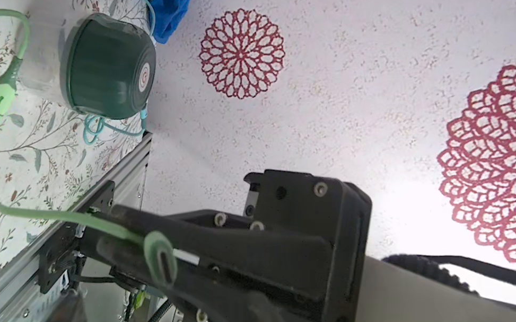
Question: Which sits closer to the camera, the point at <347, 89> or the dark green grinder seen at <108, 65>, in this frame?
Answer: the dark green grinder seen at <108, 65>

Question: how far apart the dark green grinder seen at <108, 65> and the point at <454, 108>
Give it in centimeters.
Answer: 66.5 centimeters

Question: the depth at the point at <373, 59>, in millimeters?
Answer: 714 millimeters

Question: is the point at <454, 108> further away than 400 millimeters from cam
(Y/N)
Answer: Y

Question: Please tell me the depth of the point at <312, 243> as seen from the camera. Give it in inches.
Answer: 5.8 inches

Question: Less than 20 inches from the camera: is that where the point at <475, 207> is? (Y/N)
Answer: N

